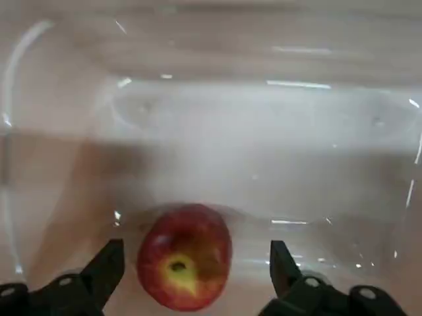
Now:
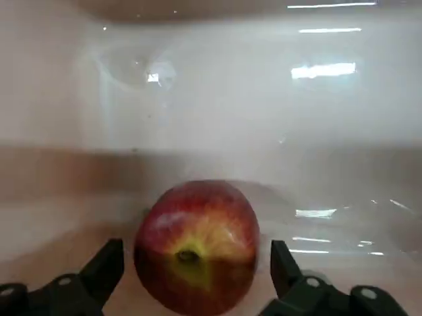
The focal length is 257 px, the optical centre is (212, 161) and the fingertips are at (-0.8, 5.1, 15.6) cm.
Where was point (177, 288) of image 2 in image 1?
[170, 289]
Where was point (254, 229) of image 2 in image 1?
[228, 247]
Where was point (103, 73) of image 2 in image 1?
[115, 115]
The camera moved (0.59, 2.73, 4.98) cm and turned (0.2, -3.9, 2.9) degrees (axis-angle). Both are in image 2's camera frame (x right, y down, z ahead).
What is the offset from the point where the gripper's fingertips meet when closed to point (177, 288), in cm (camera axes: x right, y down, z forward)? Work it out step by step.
In image 1: (170, 289)
Lens distortion: small
Corrected for the turn = (170, 289) rotated by (-0.2, 3.9, -2.9) degrees = (194, 291)
Shift in x = 194 − 177 = 17 px
Pixels from centre = 194 − 212 = -18 px
Depth = (focal length × move right − pixels from centre × move ahead) ÷ shift = (257 × 0.59 − (-18) × 4.98) ÷ 17 = (151.63 − (-89.64)) ÷ 17 = 241.27 ÷ 17 = 14.2 cm
Right of the camera = (x − centre x) × depth ÷ focal length = (177 − 212) × 14.2 ÷ 257 = -1.9 cm
Down from the camera = (y − centre y) × depth ÷ focal length = (288 − 161) × 14.2 ÷ 257 = 7.0 cm
From the fingertips = (right, down, depth) − fingertips = (-1.9, 7.0, 14.2) − (-0.8, 5.1, 15.6) = (-1.1, 1.9, -1.4) cm
Between the fingers? no
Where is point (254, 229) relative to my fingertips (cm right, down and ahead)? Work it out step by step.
In image 1: (228, 247)
Lens distortion: small
Corrected for the turn = (228, 247) rotated by (-0.2, 3.9, -2.9) degrees = (250, 247)
Shift in y = 247 − 229 = 18 px
Pixels from centre = 247 − 161 = 86 px
Depth = (focal length × move down − pixels from centre × move ahead) ÷ shift = (257 × 2.73 − 86 × 4.98) ÷ 18 = (701.61 − 428.28) ÷ 18 = 273.33 ÷ 18 = 15.2 cm
Right of the camera = (x − centre x) × depth ÷ focal length = (254 − 212) × 15.2 ÷ 257 = 2.5 cm
Down from the camera = (y − centre y) × depth ÷ focal length = (229 − 161) × 15.2 ÷ 257 = 4.0 cm
From the fingertips = (right, down, depth) − fingertips = (2.5, 4.0, 15.2) − (-0.8, 5.1, 15.6) = (3.3, -1.1, -0.4) cm
Between the fingers? maybe
